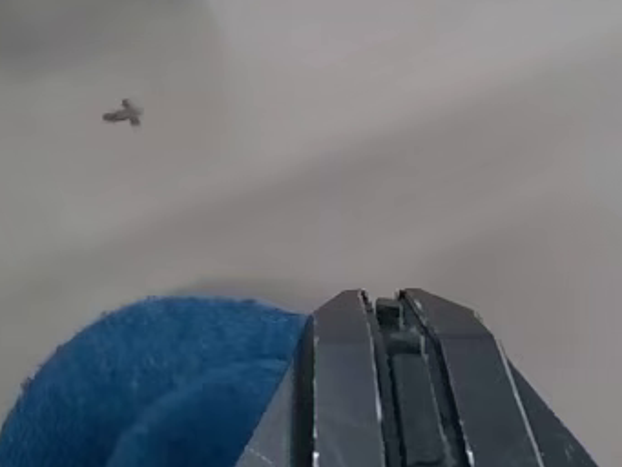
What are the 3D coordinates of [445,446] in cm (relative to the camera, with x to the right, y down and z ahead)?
(1.2, 1.9, 6.5)

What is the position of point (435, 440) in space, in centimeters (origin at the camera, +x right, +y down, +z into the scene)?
(1.1, 1.9, 6.5)

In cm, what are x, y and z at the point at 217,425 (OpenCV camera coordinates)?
(-1.4, 2.8, 10.5)

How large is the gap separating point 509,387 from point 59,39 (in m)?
0.15

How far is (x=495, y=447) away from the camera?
0.209ft

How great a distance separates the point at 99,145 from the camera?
171 mm

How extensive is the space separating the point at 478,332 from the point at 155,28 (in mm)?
139

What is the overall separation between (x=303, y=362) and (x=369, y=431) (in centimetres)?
1.2

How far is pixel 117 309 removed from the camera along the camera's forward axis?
0.500 ft

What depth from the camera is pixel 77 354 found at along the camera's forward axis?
0.425 ft

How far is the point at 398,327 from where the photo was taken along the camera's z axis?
0.08 metres

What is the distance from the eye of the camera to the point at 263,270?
6.35 inches

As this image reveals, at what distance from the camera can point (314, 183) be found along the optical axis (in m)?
0.17

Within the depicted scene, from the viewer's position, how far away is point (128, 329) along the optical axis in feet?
0.44

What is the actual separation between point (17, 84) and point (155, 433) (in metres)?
0.11

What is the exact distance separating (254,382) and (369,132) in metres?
0.09

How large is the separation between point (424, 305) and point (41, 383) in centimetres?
7.7

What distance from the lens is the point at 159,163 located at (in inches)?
6.72
